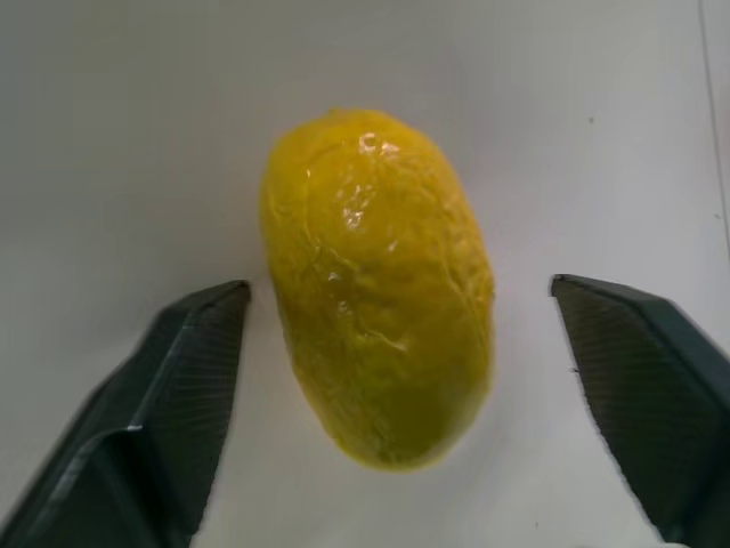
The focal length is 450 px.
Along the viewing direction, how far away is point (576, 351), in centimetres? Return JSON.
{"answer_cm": 8.9}

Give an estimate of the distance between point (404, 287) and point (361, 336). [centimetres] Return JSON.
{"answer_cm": 1.1}

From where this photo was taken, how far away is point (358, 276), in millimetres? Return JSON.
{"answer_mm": 78}

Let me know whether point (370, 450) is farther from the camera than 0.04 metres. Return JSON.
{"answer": true}

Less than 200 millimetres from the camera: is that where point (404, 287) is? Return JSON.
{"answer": true}

